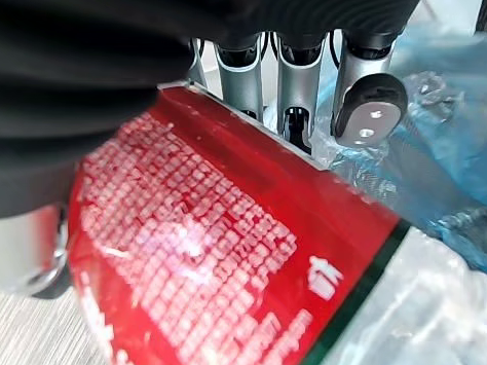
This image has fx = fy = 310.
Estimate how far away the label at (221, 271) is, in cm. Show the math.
True size ~ 7.1 cm
Edge pixels: (77, 177), (332, 345)
Size in pixels = sqrt((332 - 77)**2 + (345 - 177)**2) = 305 px
Distance from the camera = focal length * true size / size in pixels = 310 * 7.1 / 305 = 7.2 cm
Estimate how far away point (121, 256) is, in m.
0.07
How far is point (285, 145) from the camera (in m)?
0.09
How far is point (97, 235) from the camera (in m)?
0.07
